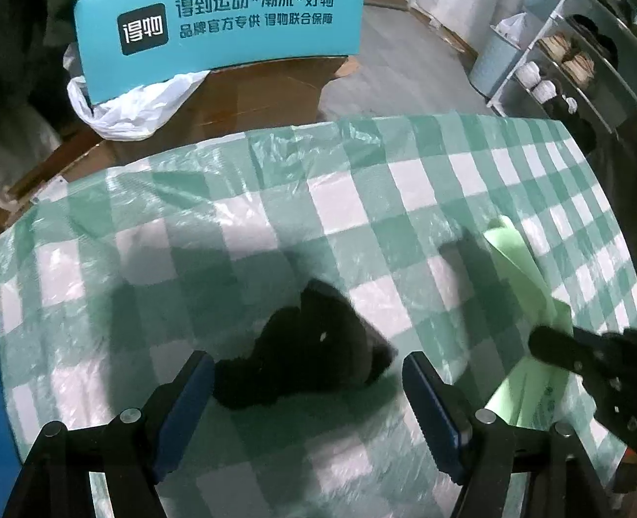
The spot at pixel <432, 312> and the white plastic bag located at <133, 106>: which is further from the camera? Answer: white plastic bag located at <133, 106>
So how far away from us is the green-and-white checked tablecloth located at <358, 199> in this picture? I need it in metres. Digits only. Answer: 0.18
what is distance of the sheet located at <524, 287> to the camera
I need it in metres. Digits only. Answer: 0.14
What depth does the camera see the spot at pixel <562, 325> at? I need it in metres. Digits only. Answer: 0.12
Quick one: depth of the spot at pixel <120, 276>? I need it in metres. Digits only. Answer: 0.13
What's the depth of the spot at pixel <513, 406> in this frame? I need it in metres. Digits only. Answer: 0.12
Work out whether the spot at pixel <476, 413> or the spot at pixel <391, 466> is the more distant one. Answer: spot at pixel <391, 466>
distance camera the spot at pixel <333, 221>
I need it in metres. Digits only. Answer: 0.18
